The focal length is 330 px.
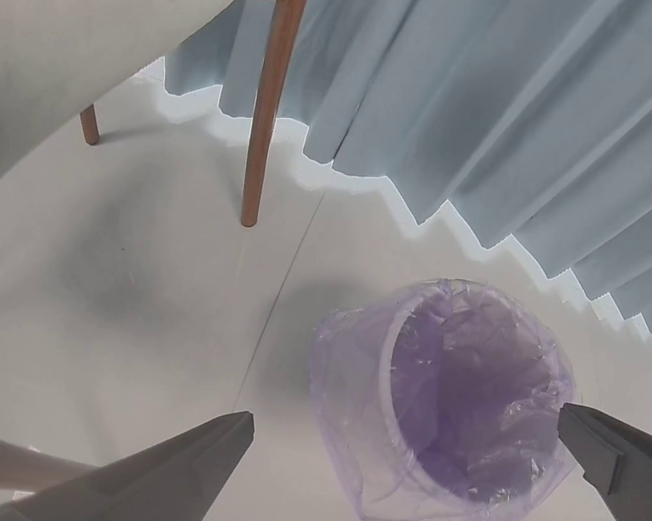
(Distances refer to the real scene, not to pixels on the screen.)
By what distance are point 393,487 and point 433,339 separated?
0.520ft

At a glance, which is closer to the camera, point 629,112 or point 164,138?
point 629,112

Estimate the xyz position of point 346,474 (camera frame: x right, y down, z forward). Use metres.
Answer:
(0.011, 0.194, 0.272)

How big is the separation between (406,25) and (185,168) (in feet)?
1.471

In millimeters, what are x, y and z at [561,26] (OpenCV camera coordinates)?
(304, -325, 310)

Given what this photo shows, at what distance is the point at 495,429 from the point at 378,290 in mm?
326

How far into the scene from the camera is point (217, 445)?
0.084 m

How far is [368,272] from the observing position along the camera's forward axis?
60.2cm

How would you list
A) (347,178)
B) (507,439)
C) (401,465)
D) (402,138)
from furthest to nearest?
(347,178)
(402,138)
(507,439)
(401,465)

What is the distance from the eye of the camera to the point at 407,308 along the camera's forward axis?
291 mm

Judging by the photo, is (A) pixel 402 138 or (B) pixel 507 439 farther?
(A) pixel 402 138

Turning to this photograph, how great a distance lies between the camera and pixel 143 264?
482 millimetres

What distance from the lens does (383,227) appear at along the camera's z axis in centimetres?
67.2

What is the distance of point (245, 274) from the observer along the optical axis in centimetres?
52.7

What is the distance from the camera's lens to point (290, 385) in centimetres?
46.2

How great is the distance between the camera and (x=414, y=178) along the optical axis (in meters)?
0.650

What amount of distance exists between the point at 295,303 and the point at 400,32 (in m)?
0.446

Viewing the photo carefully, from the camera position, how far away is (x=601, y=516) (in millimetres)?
438

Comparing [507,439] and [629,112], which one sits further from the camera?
[629,112]

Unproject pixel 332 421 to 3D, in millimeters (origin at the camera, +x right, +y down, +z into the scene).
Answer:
(2, 146, 284)

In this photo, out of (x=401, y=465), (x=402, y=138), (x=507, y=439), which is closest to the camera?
(x=401, y=465)

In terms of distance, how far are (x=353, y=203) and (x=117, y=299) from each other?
458 mm

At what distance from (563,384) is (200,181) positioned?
63.5 centimetres
